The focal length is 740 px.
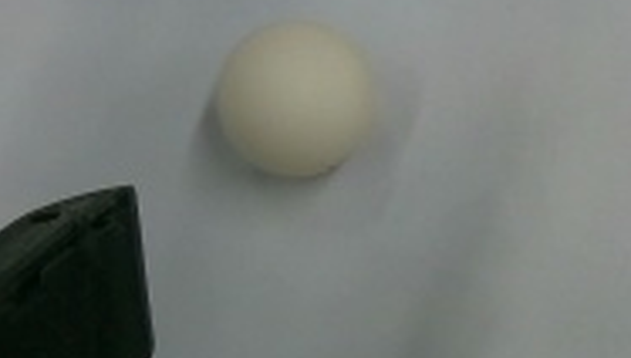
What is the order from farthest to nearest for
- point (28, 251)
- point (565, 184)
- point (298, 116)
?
point (565, 184) > point (298, 116) > point (28, 251)

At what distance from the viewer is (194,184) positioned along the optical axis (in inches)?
8.37

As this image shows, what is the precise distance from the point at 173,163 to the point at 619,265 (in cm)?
12.8

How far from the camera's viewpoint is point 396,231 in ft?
0.667

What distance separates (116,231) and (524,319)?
138mm

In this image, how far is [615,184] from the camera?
0.650 feet

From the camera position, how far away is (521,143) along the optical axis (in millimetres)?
204

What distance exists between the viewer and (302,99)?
176 millimetres

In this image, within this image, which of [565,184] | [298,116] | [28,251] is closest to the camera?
[28,251]

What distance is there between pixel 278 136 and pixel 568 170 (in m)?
0.083

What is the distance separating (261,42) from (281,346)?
8.0 cm

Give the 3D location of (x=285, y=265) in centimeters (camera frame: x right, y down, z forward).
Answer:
(-0.7, 2.4, 20.5)

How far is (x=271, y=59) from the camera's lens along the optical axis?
0.584 ft

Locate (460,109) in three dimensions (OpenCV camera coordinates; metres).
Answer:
(0.042, -0.020, 0.208)

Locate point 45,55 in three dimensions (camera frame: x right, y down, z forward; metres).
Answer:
(-0.075, -0.035, 0.225)

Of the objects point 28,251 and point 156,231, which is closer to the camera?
point 28,251

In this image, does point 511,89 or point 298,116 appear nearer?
point 298,116

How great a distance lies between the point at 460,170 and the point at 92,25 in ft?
0.374

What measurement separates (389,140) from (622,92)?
0.069m

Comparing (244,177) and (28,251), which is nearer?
(28,251)

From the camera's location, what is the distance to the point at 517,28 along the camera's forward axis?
21.0 cm

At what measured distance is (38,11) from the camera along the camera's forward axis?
22.7cm

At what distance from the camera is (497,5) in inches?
8.35
